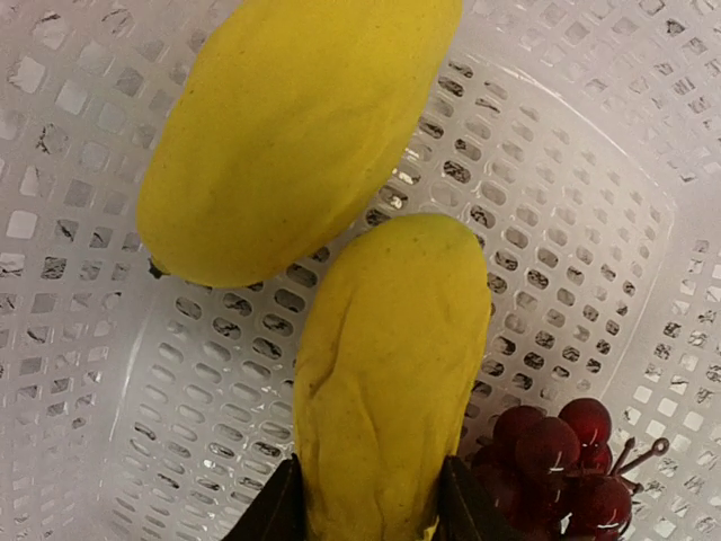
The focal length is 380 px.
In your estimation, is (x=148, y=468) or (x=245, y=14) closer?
(x=245, y=14)

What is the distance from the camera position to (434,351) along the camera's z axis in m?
0.076

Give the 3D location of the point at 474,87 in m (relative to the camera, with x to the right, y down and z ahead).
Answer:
(0.041, -0.073, 0.130)

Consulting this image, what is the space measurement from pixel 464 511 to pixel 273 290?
0.092 meters

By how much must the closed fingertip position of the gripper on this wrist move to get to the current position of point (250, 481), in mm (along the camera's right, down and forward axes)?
(-49, 31, 43)

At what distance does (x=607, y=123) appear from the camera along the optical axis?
128mm

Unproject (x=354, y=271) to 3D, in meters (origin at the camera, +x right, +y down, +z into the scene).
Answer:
(-0.003, -0.001, 0.080)

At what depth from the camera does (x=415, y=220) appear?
87mm

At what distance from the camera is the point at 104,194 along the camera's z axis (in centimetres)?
8.8

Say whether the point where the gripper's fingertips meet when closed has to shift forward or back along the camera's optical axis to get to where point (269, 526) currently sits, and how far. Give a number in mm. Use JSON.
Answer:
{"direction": "back", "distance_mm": 30}

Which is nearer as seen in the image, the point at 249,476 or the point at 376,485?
the point at 376,485

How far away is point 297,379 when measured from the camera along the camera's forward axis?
8.1 centimetres

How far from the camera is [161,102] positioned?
0.091 meters

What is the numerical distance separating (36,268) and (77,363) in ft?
0.149

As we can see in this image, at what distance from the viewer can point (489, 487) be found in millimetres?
98

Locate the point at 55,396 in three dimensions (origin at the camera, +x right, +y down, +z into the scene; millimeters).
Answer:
(-107, 40, 95)

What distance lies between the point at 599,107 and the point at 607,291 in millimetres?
78

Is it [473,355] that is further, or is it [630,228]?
[630,228]

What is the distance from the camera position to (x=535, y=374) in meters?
0.142

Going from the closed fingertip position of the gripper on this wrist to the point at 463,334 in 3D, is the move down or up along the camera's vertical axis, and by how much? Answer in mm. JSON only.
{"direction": "up", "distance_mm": 41}

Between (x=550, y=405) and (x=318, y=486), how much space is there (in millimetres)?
114

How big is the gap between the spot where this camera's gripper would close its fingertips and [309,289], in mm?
65

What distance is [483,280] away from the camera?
0.086 metres

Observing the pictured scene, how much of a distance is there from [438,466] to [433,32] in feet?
0.347

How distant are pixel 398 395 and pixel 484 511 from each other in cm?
3.1
